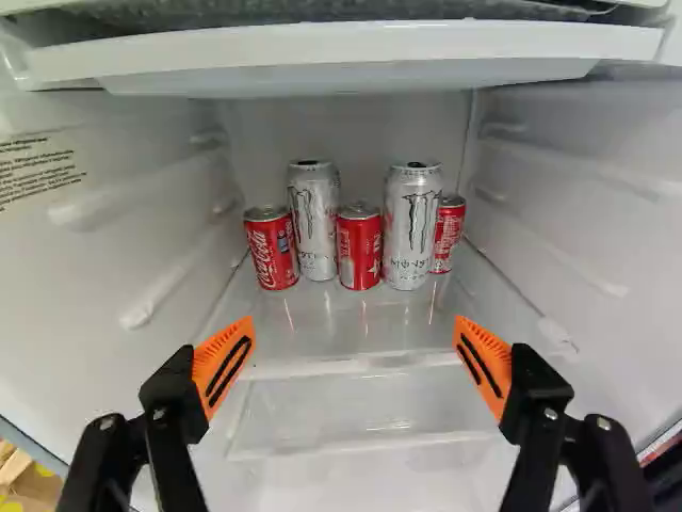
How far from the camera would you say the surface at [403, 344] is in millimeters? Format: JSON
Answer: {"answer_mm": 429}
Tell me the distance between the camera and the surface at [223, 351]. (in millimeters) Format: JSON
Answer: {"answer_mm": 141}
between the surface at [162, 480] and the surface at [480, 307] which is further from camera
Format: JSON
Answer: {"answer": "surface at [480, 307]"}
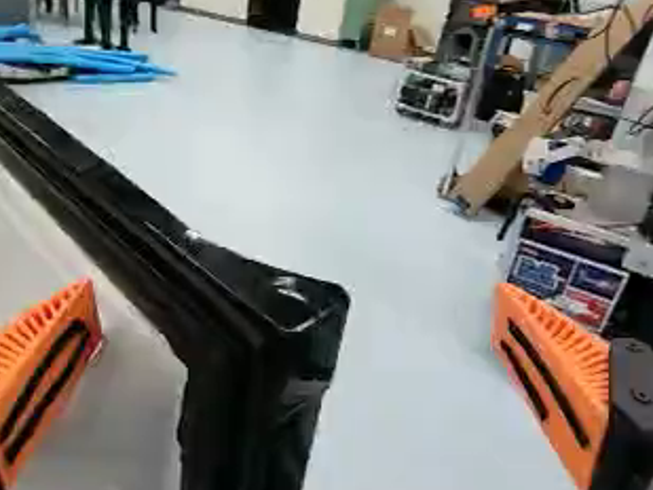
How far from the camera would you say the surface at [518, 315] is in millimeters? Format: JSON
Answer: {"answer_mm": 168}
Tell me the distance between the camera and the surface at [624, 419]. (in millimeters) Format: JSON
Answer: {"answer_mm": 125}
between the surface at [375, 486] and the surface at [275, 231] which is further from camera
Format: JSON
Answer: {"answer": "surface at [275, 231]"}
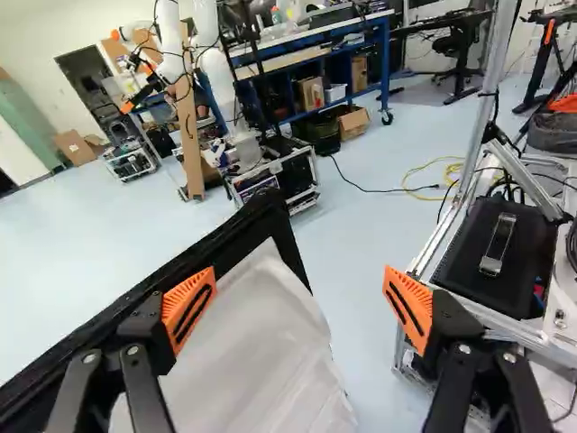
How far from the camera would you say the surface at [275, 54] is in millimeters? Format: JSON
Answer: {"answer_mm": 1808}
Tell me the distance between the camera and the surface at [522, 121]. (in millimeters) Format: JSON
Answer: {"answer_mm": 1875}
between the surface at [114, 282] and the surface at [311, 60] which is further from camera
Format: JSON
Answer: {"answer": "surface at [311, 60]"}
